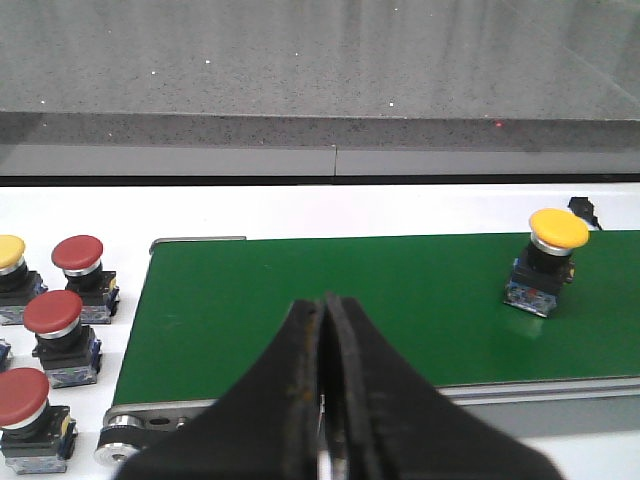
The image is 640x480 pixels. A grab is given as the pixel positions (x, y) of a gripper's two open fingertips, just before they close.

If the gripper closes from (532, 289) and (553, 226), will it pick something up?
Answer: Yes

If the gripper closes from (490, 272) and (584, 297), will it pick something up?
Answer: No

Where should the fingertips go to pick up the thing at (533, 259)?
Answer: [[504, 240], [589, 273]]

